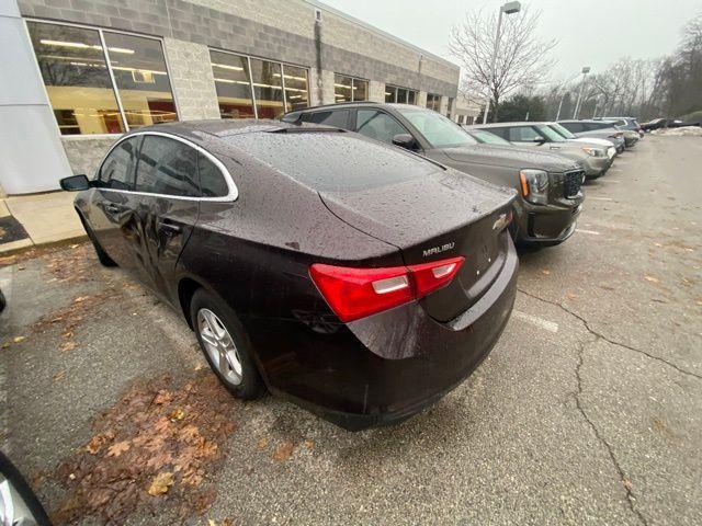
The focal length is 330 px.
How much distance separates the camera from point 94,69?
7.62m

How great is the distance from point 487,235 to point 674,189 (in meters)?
10.5

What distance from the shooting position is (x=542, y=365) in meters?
2.40

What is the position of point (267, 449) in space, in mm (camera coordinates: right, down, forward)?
(-460, 1025, 1823)

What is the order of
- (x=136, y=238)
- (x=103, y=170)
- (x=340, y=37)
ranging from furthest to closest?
(x=340, y=37) > (x=103, y=170) > (x=136, y=238)

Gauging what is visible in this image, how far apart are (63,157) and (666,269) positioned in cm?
1105

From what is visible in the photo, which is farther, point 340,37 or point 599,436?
point 340,37

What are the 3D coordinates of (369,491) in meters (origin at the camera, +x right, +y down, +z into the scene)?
(0.09, 1.10, 1.61)

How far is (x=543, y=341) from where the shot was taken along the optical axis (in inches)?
105

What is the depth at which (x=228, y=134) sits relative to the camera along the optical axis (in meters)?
2.17

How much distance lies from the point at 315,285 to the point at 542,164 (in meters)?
3.31

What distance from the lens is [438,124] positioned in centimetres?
484

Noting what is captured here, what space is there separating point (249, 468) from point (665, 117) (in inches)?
3215

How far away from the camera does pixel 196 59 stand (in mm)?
9000

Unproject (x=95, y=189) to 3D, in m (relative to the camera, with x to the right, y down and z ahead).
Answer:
(-2.58, -0.75, 3.37)

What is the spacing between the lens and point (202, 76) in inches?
362

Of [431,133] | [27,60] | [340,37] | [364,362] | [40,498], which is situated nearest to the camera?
[364,362]

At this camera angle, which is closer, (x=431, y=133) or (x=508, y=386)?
(x=508, y=386)

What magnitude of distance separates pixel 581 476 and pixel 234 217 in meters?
2.17

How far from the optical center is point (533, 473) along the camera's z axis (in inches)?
65.4

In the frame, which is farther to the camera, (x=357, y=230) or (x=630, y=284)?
(x=630, y=284)

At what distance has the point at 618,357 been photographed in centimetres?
248

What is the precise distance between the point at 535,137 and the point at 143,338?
30.0 ft
